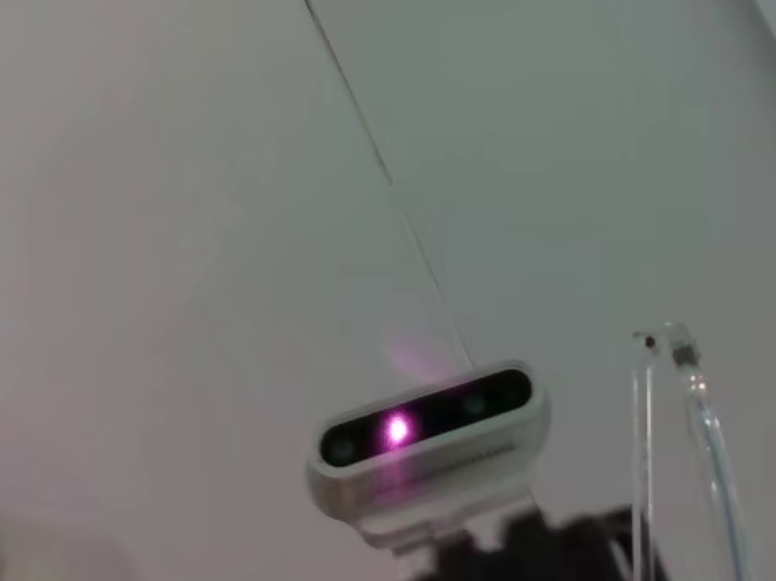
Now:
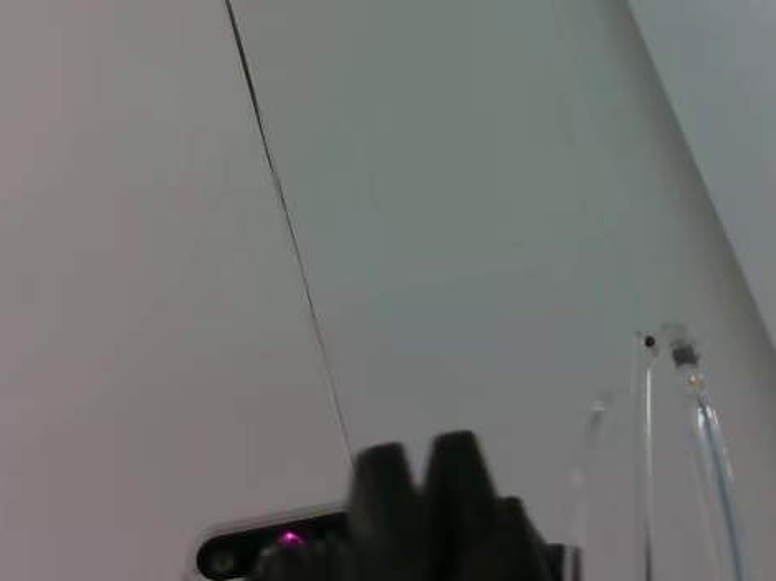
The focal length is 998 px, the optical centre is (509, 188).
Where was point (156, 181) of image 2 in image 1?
[218, 66]
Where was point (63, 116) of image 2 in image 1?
[119, 16]
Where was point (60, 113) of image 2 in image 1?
[116, 13]
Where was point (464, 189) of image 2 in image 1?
[508, 31]
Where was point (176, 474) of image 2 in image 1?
[291, 328]
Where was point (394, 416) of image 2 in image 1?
[476, 253]
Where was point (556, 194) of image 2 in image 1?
[599, 22]
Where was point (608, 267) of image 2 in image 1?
[657, 86]
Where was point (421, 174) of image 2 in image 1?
[465, 22]
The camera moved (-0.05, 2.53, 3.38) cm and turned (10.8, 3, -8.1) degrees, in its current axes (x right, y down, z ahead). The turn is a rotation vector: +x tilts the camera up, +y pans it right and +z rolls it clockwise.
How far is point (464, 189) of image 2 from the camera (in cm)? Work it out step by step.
Match in image 1: (508, 31)
Lens distortion: small
Corrected for the turn = (508, 31) rotated by (-10.8, -3, 8.1) degrees = (465, 217)
Shift in y = 217 - 189 = 28 px
Pixels from centre = 217 - 188 = 29 px
Depth = (focal length * move down - pixels from centre * move ahead) / shift = (998 * 2.53 - 29 * 3.38) / 28 = (2524.94 - 98.02) / 28 = 2426.92 / 28 = 86.7 cm
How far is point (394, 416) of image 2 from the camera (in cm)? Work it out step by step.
Match in image 1: (476, 253)
Lens distortion: small
Corrected for the turn = (476, 253) rotated by (-10.8, -3, 8.1) degrees = (399, 437)
Shift in y = 437 - 416 = 21 px
Pixels from centre = 437 - 188 = 249 px
Depth = (focal length * move down - pixels from centre * move ahead) / shift = (998 * 2.53 - 249 * 3.38) / 21 = (2524.94 - 841.62) / 21 = 1683.32 / 21 = 80.2 cm
